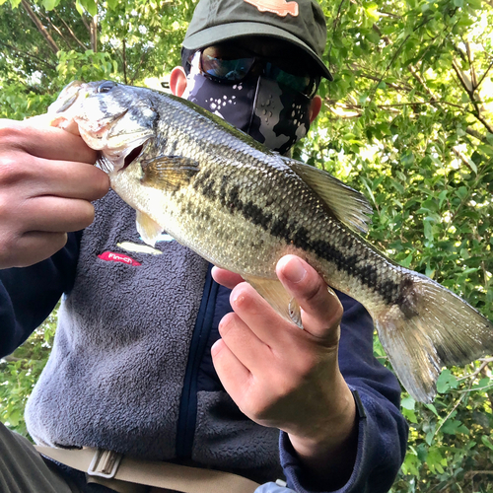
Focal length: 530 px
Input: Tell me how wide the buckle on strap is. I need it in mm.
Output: 42 mm.
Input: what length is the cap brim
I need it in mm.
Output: 163 mm.
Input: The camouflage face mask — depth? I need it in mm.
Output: 635 mm.
